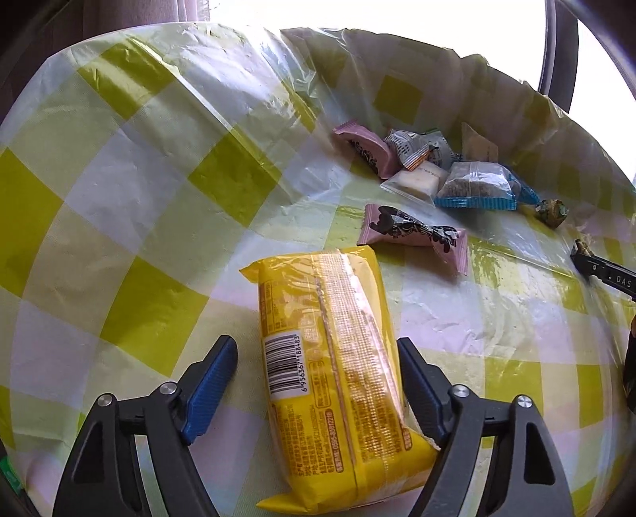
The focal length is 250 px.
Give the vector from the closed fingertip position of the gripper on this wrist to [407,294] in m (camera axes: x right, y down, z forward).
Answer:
(0.057, -0.023, 0.011)

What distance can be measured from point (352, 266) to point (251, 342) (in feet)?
0.216

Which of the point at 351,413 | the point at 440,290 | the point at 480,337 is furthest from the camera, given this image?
the point at 440,290

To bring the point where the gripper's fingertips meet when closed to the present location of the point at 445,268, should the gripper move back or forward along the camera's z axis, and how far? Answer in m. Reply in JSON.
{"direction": "forward", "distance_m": 0.024}

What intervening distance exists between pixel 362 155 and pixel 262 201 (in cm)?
12.7

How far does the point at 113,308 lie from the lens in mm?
105

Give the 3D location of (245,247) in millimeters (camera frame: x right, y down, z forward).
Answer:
(-46, -18, 161)

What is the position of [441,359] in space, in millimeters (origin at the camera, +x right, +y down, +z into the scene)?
(70, 46, 115)

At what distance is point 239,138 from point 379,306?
144 millimetres

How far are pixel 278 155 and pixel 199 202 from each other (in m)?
0.076

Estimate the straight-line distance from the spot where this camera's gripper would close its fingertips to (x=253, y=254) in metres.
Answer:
0.068

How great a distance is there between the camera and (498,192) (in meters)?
0.156

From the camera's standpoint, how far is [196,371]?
0.271ft

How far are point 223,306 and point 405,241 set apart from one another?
12.5 cm

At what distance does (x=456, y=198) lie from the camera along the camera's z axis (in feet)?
0.609

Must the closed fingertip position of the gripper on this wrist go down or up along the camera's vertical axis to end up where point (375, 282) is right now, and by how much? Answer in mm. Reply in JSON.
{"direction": "up", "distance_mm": 32}

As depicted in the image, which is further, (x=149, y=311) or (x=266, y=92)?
(x=266, y=92)

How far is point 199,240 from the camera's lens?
14.3 centimetres

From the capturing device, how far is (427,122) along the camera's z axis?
0.790ft

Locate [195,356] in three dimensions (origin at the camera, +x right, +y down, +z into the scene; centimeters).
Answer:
(-6.3, 4.4, 11.5)

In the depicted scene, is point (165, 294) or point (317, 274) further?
point (165, 294)

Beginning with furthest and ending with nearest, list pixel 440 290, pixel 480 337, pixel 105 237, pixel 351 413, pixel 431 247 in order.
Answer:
pixel 431 247
pixel 440 290
pixel 480 337
pixel 105 237
pixel 351 413

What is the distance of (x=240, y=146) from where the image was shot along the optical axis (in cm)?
14.9

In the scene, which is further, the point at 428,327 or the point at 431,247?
the point at 431,247

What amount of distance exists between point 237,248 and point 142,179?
0.259 feet

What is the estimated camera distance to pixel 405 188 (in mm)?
200

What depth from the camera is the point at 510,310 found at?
0.431 feet
